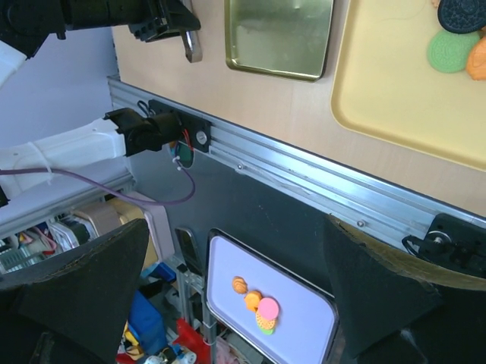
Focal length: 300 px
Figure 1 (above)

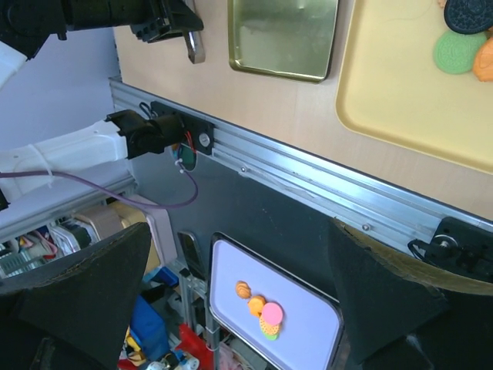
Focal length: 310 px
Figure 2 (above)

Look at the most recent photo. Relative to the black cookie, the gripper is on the left.
